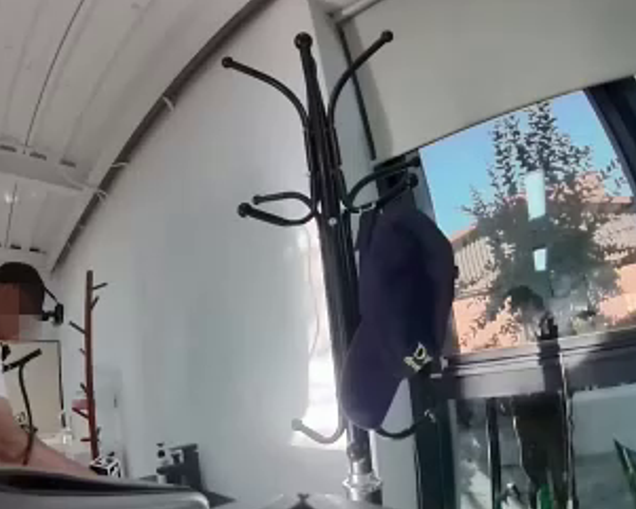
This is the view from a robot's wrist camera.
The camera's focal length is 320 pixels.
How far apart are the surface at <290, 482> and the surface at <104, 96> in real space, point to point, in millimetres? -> 2298 mm
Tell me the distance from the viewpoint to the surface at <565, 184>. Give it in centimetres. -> 74.2 cm
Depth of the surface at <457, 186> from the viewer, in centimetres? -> 92.4 cm
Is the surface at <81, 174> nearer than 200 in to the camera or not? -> yes
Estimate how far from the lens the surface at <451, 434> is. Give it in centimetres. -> 74.1 cm
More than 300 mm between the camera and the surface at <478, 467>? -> yes
